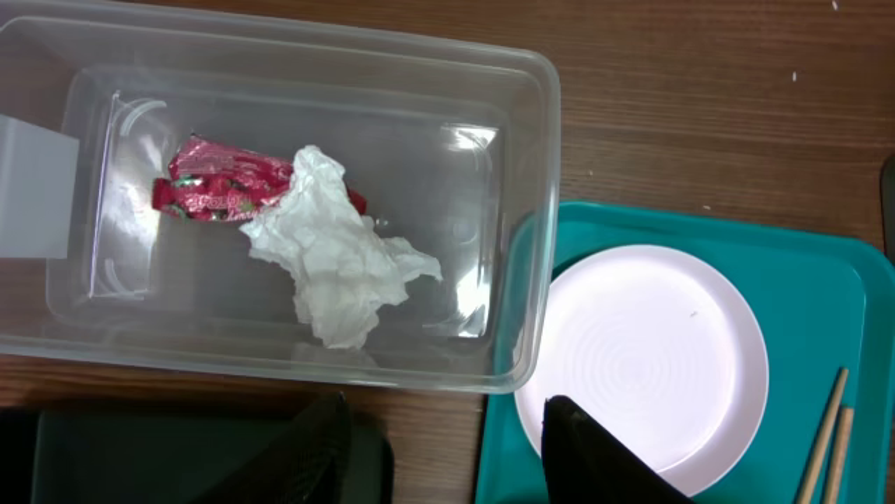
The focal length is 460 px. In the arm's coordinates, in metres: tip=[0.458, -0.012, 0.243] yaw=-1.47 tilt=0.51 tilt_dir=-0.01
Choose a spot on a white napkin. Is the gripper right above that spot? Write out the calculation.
White napkin: pixel (336, 252)
Where the gripper would land: (427, 315)
Gap right in the picture ≈ -0.060 m
Gap up in the picture ≈ 0.043 m
Picture right, in the arm's axes = (cos(yaw), sin(yaw)) = (cos(-1.47), sin(-1.47)) = (0.101, -0.995)
Picture up, in the arm's axes = (-sin(yaw), cos(yaw)) = (0.995, 0.101)
Move = gap right × picture right + gap up × picture up = -0.060 × (0.101, -0.995) + 0.043 × (0.995, 0.101) = (0.037, 0.064) m
Goal = tip + move = (0.458, -0.012) + (0.037, 0.064) = (0.495, 0.052) m
Distance to move = √(0.037² + 0.064²) = 0.074 m
Lined up (within 0.02 m)? 0.074 ≥ 0.02, so no
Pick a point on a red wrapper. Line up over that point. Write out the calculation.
Red wrapper: pixel (210, 189)
Where the gripper would land: (427, 315)
Gap right in the picture ≈ -0.140 m
Gap up in the picture ≈ 0.083 m
Picture right, in the arm's axes = (cos(yaw), sin(yaw)) = (cos(-1.47), sin(-1.47)) = (0.101, -0.995)
Picture up, in the arm's axes = (-sin(yaw), cos(yaw)) = (0.995, 0.101)
Move = gap right × picture right + gap up × picture up = -0.140 × (0.101, -0.995) + 0.083 × (0.995, 0.101) = (0.068, 0.148) m
Goal = tip + move = (0.458, -0.012) + (0.068, 0.148) = (0.526, 0.136) m
Distance to move = √(0.068² + 0.148²) = 0.163 m
Lined up before moving (within 0.02 m)? 0.163 ≥ 0.02, so no
